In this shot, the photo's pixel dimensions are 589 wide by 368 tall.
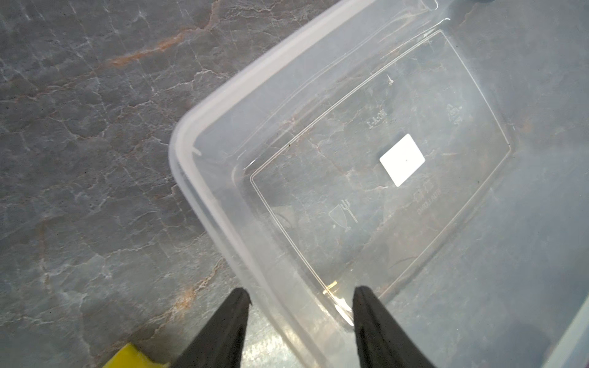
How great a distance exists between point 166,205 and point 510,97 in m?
0.360

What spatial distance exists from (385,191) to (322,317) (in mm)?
115

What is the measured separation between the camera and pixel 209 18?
16.5 cm

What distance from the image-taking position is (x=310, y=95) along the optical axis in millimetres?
179

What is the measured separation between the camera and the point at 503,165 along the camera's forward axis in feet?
0.729

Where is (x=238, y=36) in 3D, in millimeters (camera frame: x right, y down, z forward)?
(-48, -111, 169)

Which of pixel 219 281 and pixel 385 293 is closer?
pixel 219 281

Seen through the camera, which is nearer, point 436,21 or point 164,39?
point 164,39

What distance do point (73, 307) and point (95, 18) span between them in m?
0.186

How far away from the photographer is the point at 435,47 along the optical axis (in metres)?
0.213

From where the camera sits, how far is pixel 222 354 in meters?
0.069

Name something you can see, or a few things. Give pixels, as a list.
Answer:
- glass-and-fork sign (341, 216)

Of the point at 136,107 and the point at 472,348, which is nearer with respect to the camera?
the point at 136,107

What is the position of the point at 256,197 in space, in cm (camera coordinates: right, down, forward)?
(-3.2, 1.2, 16.4)

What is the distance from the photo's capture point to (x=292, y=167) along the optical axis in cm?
17.2

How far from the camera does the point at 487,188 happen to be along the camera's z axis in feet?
0.708

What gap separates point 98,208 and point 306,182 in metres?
0.148

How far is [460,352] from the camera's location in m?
0.197
